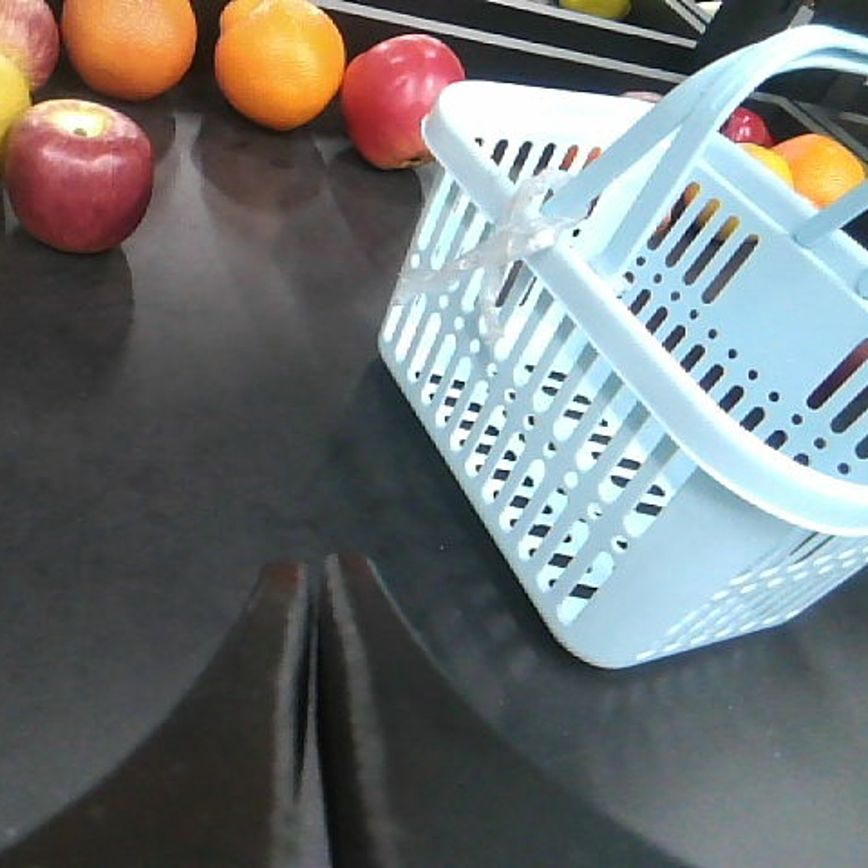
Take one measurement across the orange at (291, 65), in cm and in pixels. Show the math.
Actual size: about 9.4 cm
Edge pixels: (216, 65), (344, 65)
Size in pixels = 344 - 216 = 128 px
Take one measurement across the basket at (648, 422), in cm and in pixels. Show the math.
Actual size: about 22.9 cm
Edge pixels: (648, 105), (648, 659)
Size in pixels = 659 - 105 = 554 px
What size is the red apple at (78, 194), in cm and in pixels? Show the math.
Actual size: about 8.2 cm
Edge pixels: (78, 100), (78, 252)
Size in pixels = 252 - 100 = 152 px
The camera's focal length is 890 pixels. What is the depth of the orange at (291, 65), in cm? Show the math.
Distance = focal length * actual size / size in pixels = 890 * 9.4 / 128 = 65.4 cm
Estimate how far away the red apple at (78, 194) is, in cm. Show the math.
Distance = focal length * actual size / size in pixels = 890 * 8.2 / 152 = 48.0 cm
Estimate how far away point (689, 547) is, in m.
0.332
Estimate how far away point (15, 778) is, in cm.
29.6
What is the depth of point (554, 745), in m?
0.369
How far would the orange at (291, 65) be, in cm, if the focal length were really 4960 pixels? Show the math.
Distance = focal length * actual size / size in pixels = 4960 * 9.4 / 128 = 364.2 cm
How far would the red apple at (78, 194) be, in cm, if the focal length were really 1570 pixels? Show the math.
Distance = focal length * actual size / size in pixels = 1570 * 8.2 / 152 = 84.7 cm
